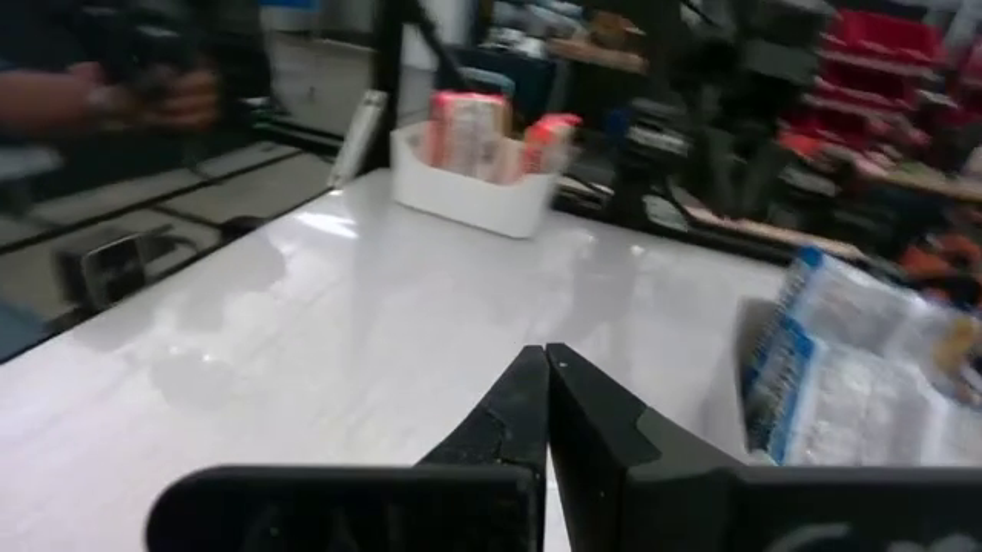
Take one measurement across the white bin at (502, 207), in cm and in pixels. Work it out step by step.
Physical size ~ 18.5 cm
Edges: (393, 155), (545, 210)
Size in pixels = sqrt((545 - 393)**2 + (210 - 155)**2) = 162 px
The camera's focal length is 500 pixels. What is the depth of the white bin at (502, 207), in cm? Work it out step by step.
Distance = focal length * physical size / size in pixels = 500 * 18.5 / 162 = 57.1 cm
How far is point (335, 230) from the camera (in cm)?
51.0
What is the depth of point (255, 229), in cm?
48.3
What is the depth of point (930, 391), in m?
0.249
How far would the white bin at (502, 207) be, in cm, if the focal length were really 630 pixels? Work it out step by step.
Distance = focal length * physical size / size in pixels = 630 * 18.5 / 162 = 71.9 cm
